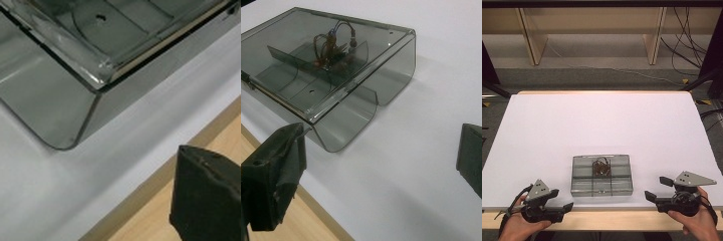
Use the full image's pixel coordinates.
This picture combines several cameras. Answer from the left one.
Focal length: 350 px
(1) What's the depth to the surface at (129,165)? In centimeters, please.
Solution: 14.8cm
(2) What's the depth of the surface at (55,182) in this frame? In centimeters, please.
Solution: 13.0cm
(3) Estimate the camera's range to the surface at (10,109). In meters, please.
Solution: 0.143m
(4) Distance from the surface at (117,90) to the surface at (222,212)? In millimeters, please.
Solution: 52mm
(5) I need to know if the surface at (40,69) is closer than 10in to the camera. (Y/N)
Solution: Y
